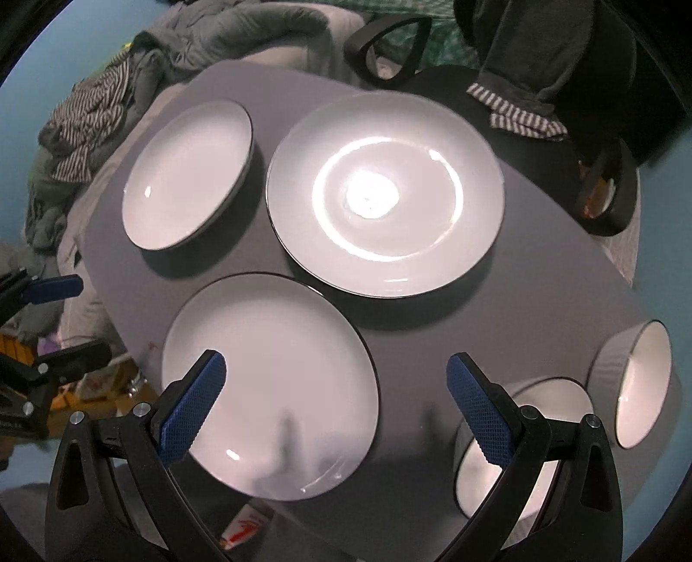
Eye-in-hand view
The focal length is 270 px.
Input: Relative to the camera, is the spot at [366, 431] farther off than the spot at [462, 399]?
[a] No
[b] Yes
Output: b
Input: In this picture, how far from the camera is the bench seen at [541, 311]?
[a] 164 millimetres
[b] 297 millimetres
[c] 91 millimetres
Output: a
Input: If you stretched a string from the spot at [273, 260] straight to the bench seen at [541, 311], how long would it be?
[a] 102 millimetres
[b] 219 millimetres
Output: b
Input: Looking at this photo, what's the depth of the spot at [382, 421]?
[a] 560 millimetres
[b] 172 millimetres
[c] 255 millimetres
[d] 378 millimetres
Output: b
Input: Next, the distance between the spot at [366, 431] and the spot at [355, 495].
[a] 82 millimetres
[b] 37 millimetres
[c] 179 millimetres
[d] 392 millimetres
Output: a
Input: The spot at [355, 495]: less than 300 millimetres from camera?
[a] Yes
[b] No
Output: a
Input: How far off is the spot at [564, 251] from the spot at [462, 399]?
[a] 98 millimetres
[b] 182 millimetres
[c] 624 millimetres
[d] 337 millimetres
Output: b
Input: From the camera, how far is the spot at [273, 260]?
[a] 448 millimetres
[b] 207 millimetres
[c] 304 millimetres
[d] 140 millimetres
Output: b
